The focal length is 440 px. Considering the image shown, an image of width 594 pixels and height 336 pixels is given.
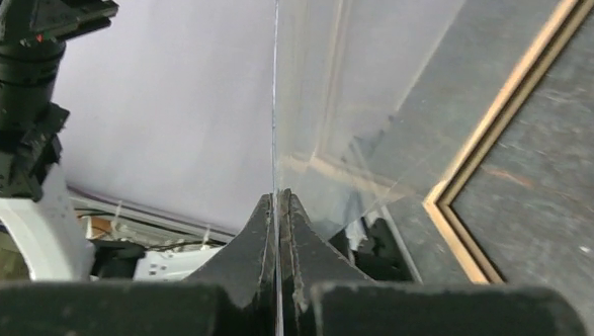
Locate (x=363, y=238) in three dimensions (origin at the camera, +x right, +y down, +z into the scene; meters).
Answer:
(0.097, 0.102, 0.645)

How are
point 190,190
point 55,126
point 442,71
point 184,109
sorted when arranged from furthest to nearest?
point 190,190 → point 184,109 → point 442,71 → point 55,126

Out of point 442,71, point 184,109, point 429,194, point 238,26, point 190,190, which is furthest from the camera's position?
point 190,190

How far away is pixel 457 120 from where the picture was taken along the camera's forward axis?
54.8cm

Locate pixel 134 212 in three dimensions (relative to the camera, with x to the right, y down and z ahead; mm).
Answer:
(-311, 84, 828)

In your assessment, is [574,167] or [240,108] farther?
[240,108]

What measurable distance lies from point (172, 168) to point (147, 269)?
29.8 cm

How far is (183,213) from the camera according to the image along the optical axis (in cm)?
85.5

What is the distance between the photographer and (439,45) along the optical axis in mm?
622

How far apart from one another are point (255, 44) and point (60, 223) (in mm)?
396

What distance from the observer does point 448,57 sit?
60.4cm

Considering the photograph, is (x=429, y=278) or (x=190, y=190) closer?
(x=429, y=278)

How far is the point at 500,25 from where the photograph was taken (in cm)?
52.3

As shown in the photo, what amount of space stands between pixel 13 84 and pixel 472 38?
0.52 meters

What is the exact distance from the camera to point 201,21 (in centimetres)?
65.9

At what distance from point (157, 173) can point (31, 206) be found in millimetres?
408

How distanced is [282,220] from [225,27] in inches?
23.92

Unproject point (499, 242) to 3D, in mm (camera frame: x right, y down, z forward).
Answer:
(198, 73, 435)

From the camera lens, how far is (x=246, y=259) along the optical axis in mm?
88

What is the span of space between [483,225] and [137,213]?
62.0 cm

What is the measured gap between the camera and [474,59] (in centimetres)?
55.1

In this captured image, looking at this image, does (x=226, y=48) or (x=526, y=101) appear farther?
(x=226, y=48)

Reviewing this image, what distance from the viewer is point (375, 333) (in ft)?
0.11
